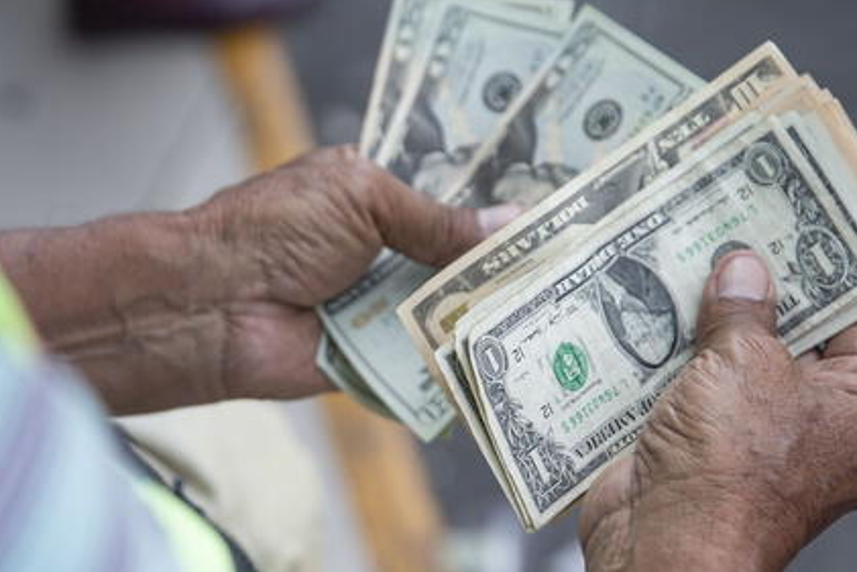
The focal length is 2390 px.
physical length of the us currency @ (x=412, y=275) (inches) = 5.9
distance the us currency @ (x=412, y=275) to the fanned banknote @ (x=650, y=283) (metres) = 0.104
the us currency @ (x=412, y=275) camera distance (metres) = 0.828
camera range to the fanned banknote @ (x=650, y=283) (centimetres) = 75.3
